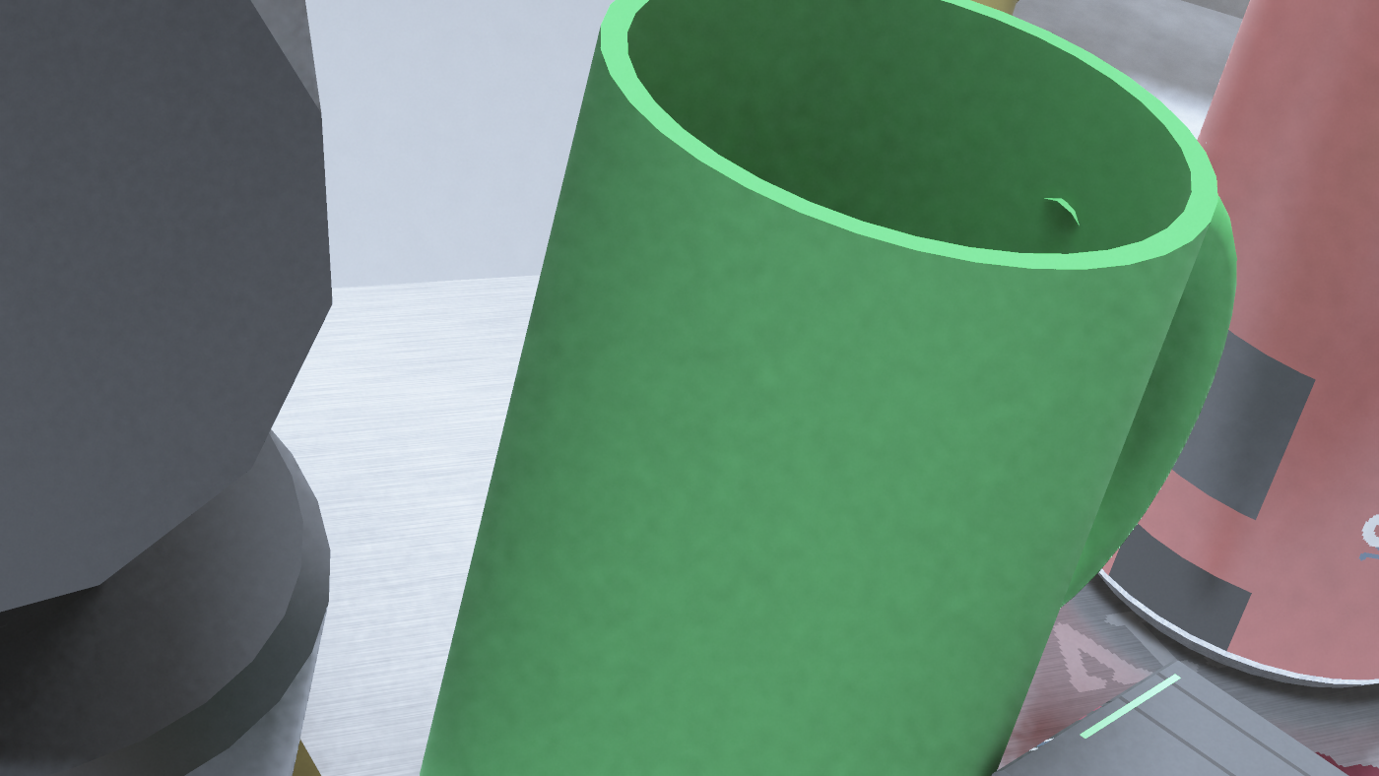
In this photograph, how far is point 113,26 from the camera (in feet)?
0.755

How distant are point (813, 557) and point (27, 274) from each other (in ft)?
0.287

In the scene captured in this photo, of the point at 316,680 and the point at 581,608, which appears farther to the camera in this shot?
the point at 316,680

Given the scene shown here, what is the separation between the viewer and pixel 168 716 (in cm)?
28.7

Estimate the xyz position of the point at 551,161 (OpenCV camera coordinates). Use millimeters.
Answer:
(-104, -171, 1996)

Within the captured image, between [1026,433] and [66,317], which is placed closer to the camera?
[66,317]

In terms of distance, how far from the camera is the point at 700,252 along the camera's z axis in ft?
0.882

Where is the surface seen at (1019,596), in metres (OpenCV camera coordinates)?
(0.037, 0.023, 0.293)

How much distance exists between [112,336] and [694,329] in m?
0.060

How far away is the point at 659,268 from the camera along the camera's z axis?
0.273 m

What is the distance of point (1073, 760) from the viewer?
1.034ft

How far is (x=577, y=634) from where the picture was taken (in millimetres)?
296

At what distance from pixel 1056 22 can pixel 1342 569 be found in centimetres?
155.7

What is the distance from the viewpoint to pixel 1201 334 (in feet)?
1.132

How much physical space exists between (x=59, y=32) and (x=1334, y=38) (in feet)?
0.646

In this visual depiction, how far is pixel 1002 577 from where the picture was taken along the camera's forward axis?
0.946 ft
